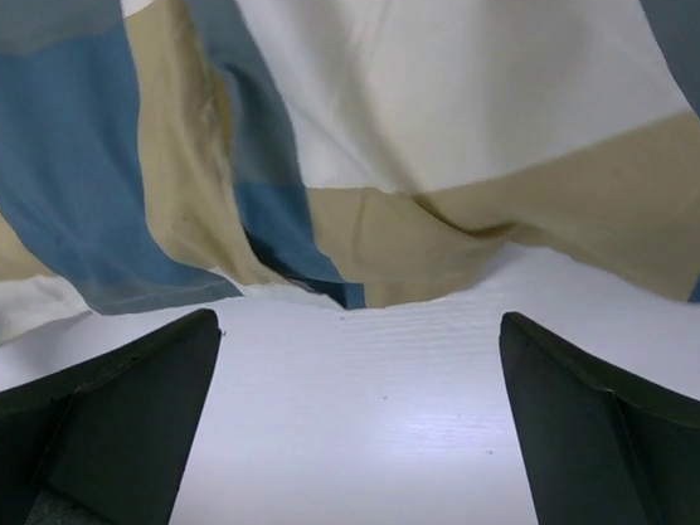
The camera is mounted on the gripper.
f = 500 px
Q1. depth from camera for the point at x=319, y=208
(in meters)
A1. 0.240 meters

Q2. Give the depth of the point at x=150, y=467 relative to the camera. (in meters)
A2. 0.109 meters

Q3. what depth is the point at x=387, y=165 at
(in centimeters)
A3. 21.9 centimeters

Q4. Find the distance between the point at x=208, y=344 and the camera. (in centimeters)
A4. 14.6 centimeters

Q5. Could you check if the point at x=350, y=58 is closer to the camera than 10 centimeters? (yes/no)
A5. no

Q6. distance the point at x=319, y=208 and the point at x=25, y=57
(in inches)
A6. 10.3 inches

